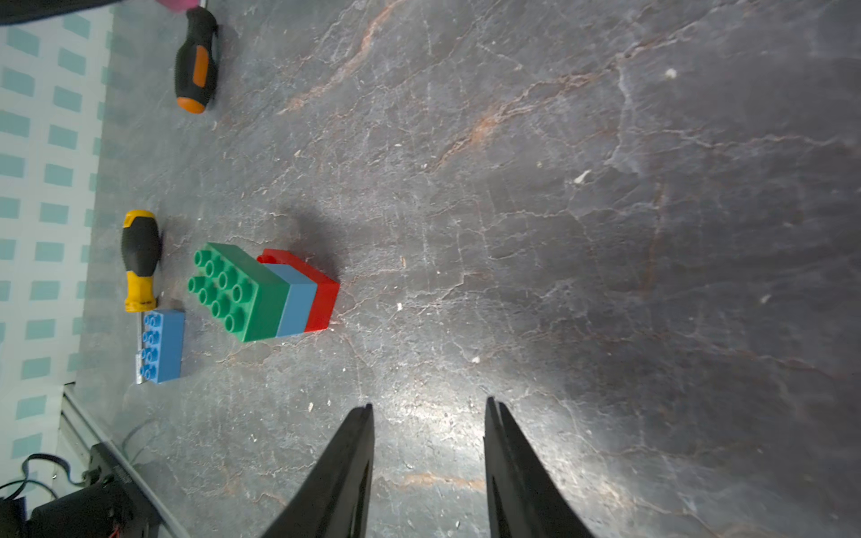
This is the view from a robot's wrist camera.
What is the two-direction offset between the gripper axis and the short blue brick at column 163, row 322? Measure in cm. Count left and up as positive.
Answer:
(+27.0, -10.3)
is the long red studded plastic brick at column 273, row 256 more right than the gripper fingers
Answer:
no
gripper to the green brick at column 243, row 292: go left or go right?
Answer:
left
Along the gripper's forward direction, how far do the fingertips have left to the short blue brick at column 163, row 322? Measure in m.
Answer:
0.185
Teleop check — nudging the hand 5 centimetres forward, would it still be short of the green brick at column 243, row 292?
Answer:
yes
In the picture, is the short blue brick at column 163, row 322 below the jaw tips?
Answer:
no
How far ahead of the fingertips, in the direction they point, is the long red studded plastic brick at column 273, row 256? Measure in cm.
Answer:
12.0
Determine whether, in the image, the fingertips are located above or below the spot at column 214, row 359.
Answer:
below
